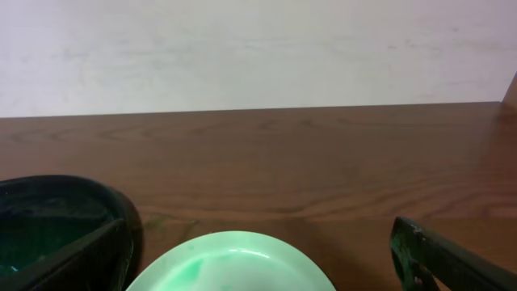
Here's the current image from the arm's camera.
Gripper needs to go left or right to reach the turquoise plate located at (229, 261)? Left.
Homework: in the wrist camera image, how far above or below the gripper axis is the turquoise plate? 143 mm down.
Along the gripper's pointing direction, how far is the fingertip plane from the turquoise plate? 117 mm.
